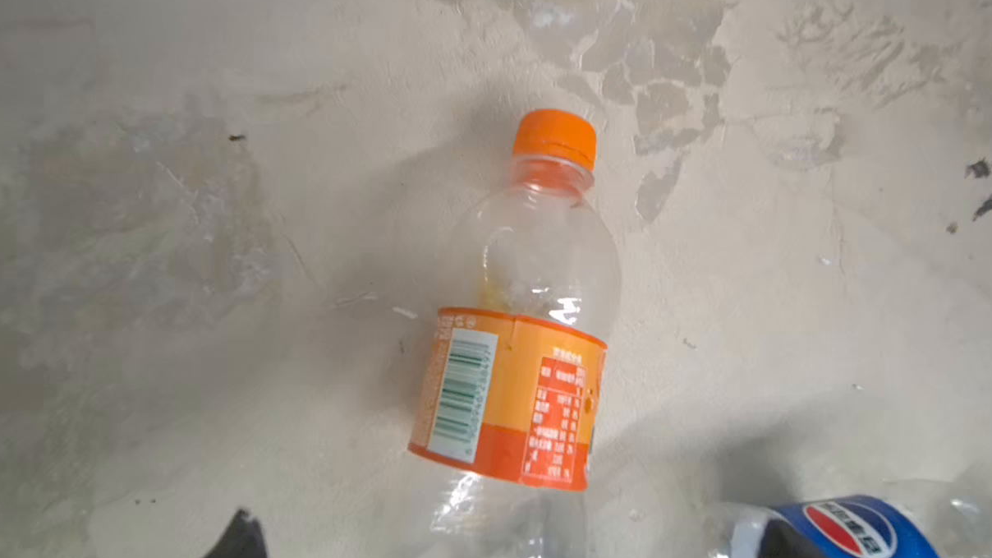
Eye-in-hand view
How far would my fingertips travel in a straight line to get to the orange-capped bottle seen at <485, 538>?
0.062 m

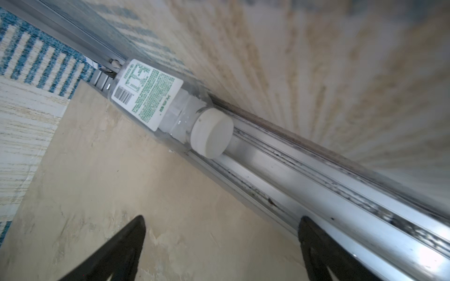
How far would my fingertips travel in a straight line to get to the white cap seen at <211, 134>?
0.065 m

